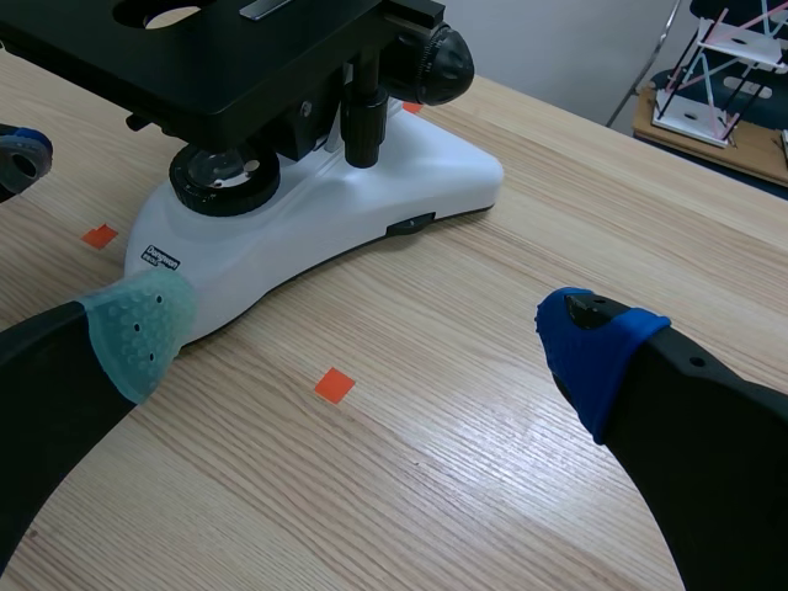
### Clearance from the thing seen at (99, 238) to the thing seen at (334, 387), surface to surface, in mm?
196mm

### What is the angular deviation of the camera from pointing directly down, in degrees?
35 degrees

